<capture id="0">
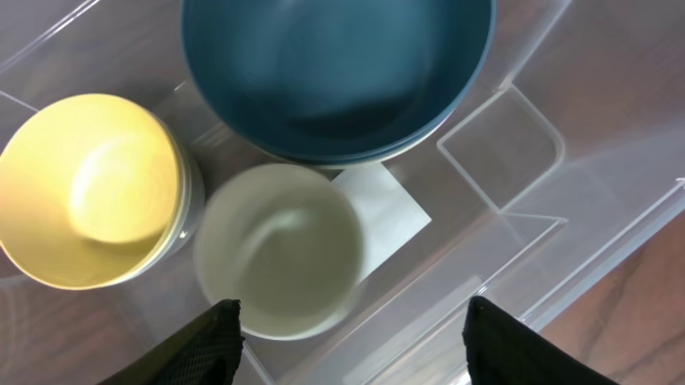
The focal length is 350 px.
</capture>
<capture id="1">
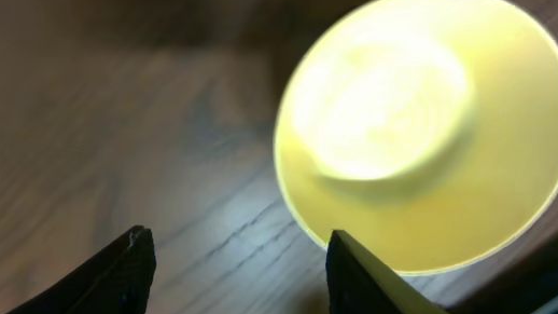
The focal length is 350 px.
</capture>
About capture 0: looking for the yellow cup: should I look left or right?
left
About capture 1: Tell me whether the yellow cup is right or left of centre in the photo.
right
